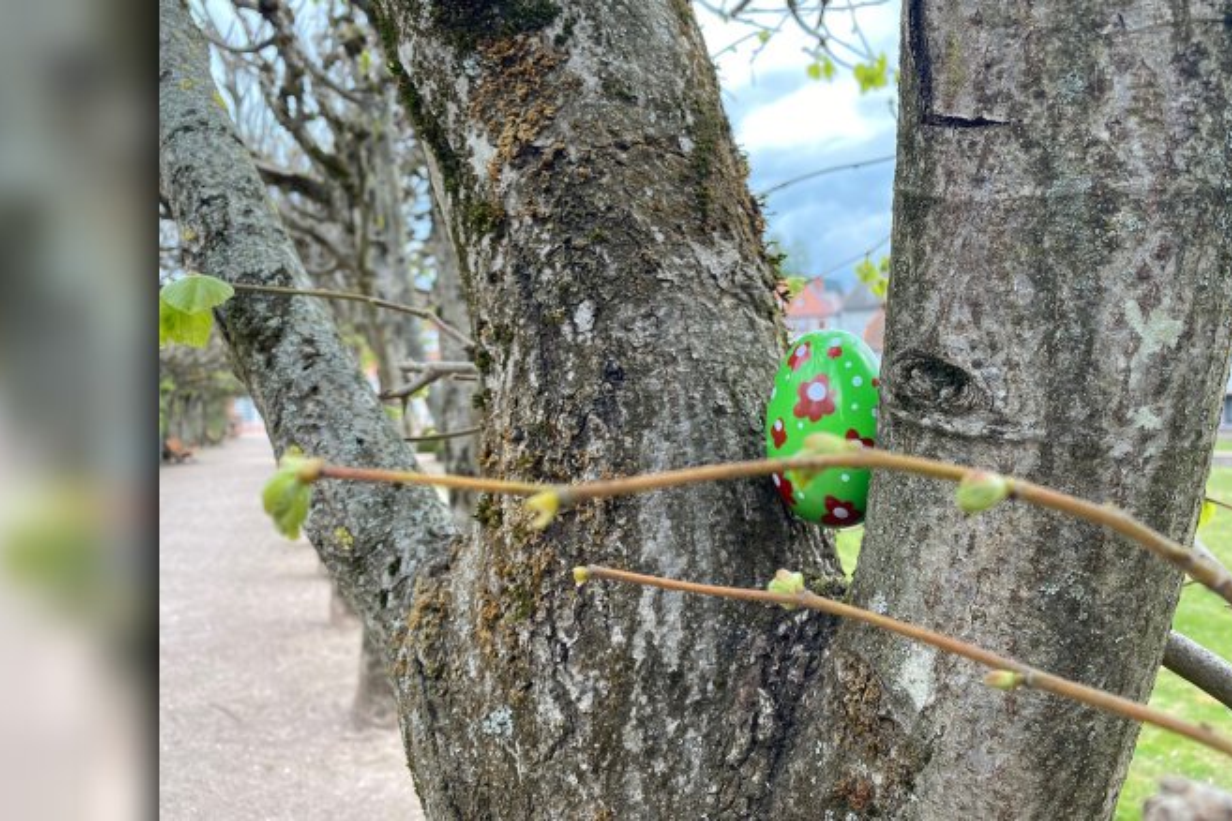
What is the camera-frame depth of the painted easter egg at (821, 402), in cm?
37.6
